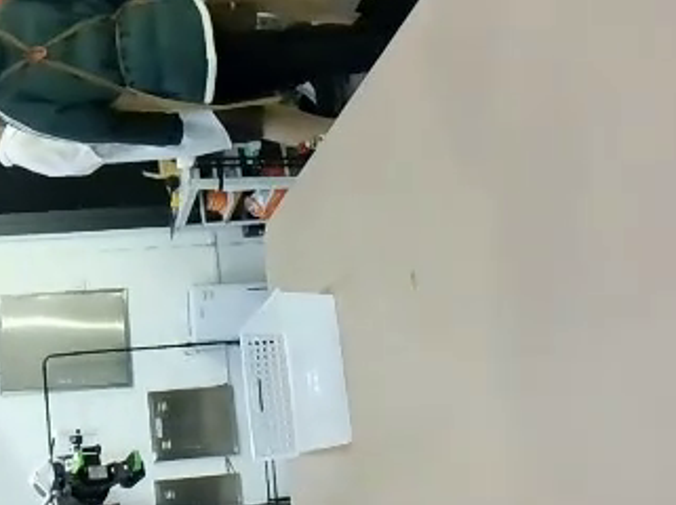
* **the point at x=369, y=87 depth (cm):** 83.1
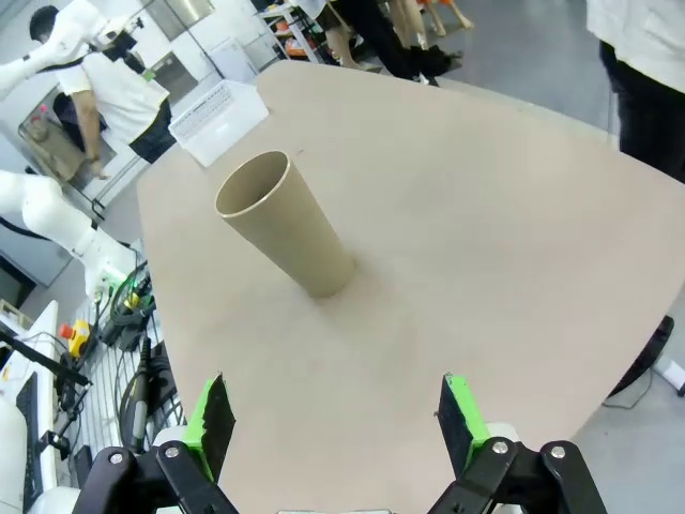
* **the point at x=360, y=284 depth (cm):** 43.1
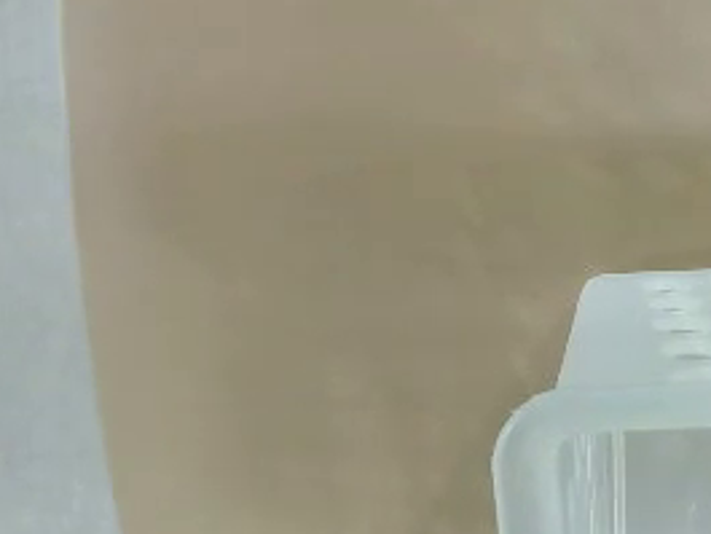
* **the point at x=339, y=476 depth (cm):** 19.4
